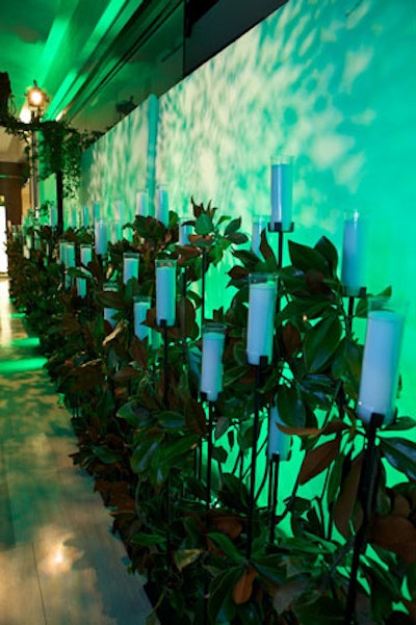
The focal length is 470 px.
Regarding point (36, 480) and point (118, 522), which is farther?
point (36, 480)

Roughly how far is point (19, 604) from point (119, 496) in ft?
1.42

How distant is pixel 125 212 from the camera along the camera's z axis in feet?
12.0

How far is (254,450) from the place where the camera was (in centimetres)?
89

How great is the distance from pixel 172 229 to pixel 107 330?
0.46m

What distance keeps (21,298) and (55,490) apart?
3.45 m

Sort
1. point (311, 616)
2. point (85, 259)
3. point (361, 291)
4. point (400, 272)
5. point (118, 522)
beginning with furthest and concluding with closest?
point (85, 259) > point (118, 522) > point (400, 272) > point (361, 291) > point (311, 616)

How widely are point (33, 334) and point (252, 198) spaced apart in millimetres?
3722

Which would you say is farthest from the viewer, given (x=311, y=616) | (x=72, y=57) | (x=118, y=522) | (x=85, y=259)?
(x=72, y=57)

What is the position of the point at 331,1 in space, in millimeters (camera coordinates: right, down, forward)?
(349, -881, 1335)

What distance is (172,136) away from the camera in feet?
8.97

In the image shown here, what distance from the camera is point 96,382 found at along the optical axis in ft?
5.69

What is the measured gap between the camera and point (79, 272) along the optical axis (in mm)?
1927

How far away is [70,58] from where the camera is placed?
5773mm

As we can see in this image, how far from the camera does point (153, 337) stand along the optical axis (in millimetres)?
1490

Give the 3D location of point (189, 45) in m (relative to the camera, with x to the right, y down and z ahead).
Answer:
(-0.10, -1.51, 2.66)

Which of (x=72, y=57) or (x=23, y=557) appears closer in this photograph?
(x=23, y=557)

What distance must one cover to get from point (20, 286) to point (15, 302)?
112 centimetres

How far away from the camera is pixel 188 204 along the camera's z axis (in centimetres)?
251

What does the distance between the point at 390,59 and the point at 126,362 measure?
45.3 inches

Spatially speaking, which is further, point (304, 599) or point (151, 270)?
point (151, 270)

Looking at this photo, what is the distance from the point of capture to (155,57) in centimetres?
331

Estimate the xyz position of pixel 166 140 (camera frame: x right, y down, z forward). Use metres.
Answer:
(-0.25, -1.03, 2.82)
